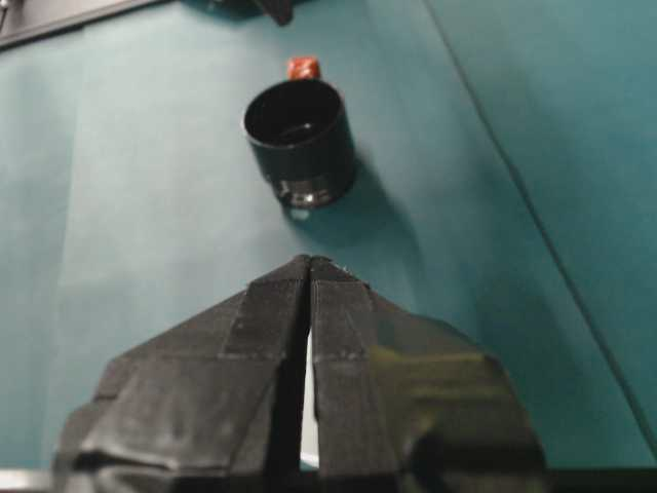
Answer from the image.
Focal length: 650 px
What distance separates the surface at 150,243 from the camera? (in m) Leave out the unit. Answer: 0.488
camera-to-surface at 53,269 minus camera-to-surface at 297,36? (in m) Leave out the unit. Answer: -0.139
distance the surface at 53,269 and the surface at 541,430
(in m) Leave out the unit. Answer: 0.372
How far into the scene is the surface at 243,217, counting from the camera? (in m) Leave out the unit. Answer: 0.486
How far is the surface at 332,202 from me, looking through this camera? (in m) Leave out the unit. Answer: 0.476
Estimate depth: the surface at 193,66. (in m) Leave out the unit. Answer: 0.633
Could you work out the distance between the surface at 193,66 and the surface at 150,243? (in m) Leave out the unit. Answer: 0.234
